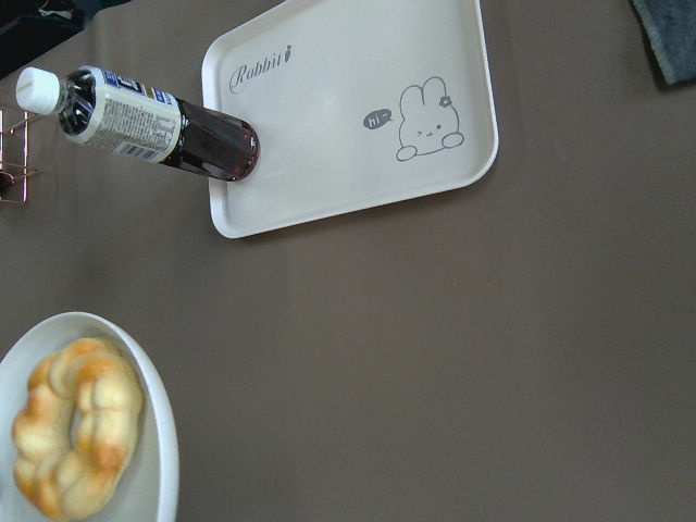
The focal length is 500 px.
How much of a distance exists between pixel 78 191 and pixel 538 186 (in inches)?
24.02

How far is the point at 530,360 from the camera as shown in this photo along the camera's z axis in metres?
0.365

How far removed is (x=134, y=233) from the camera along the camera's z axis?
624 millimetres

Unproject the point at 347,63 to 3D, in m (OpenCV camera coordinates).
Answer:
(-0.002, -0.180, 0.461)

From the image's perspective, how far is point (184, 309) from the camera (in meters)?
0.567

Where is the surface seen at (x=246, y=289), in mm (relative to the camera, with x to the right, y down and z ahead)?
(-106, 31, 518)

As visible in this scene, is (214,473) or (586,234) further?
(214,473)

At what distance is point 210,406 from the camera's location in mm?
538

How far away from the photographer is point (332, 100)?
0.468m

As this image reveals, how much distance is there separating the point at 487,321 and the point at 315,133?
0.773 feet

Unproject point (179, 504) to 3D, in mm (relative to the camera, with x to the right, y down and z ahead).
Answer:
(-188, 271, 556)

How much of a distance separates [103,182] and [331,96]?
367 millimetres

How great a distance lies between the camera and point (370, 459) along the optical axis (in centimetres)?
43.1

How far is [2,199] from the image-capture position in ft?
2.662

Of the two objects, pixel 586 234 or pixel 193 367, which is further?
pixel 193 367

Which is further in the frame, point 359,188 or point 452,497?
point 359,188

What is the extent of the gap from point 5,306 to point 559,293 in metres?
0.820

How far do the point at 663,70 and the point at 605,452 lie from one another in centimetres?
25.2

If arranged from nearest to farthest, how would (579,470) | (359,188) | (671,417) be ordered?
(671,417)
(579,470)
(359,188)

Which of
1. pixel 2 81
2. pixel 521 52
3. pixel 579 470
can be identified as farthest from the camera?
pixel 2 81

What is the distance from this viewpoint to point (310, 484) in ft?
1.520

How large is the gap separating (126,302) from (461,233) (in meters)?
0.438

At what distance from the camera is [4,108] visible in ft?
2.717
